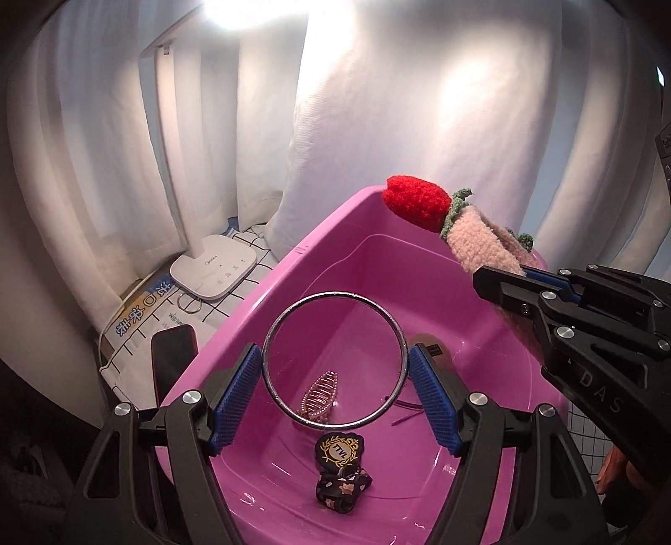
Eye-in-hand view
lens-to-surface at [355, 83] distance ... 235 millimetres.
the surface at [402, 409] distance from the surface at [393, 346] ... 97 millimetres.
nearer item, the surface at [440, 141] vs the surface at [393, 346] ... The surface at [440, 141].
foreground pick, the surface at [243, 103] vs the surface at [464, 86] ... The surface at [464, 86].
